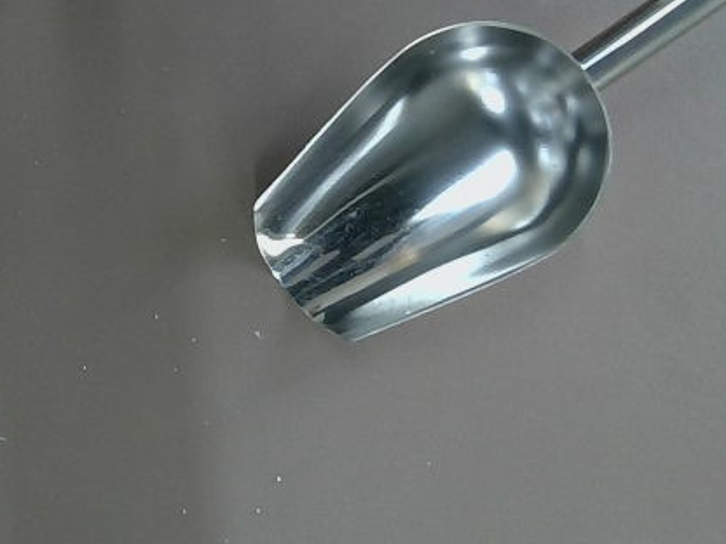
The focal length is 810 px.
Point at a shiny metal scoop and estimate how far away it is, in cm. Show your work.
Pixel: (461, 166)
Edge pixels: (461, 25), (606, 169)
Size in pixels = √((606 − 461)² + (169 − 25)²) = 204 px
Actual size ≈ 7.7 cm
Distance from the camera = focal length × actual size / size in pixels = 810 × 7.7 / 204 = 30.6 cm
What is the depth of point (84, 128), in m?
0.343
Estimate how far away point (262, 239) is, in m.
0.337
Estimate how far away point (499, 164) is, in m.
0.319
